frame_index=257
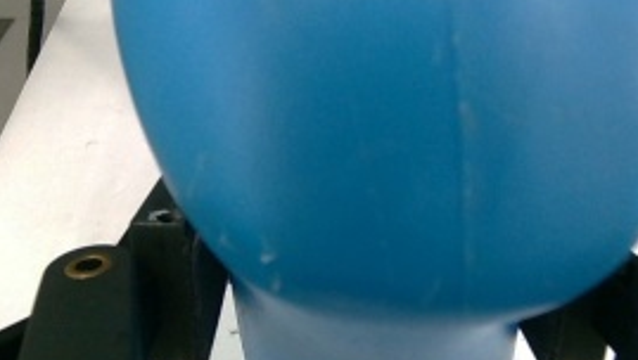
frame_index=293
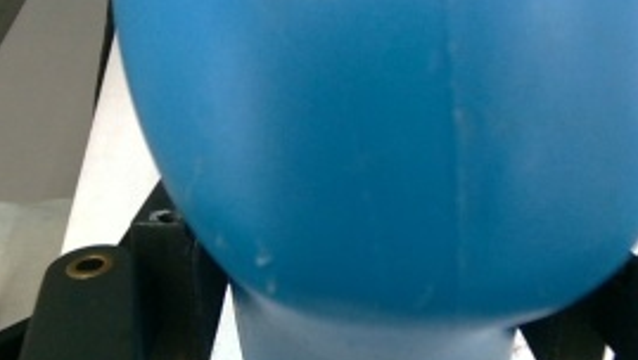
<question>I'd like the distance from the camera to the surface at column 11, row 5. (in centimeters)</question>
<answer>157.3</answer>
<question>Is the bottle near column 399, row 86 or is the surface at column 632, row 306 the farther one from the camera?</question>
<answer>surface at column 632, row 306</answer>
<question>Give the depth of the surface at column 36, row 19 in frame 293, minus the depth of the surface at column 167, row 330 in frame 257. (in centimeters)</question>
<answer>145.2</answer>
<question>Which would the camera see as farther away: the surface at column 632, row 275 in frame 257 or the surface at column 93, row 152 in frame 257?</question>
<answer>surface at column 93, row 152 in frame 257</answer>
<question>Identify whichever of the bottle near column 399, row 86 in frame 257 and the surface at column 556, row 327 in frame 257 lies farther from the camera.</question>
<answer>surface at column 556, row 327 in frame 257</answer>
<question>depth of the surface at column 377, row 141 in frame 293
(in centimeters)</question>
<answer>4.6</answer>
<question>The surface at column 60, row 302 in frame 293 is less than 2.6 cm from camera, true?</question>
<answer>no</answer>
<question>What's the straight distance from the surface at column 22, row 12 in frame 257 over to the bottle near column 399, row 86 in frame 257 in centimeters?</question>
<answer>193.9</answer>
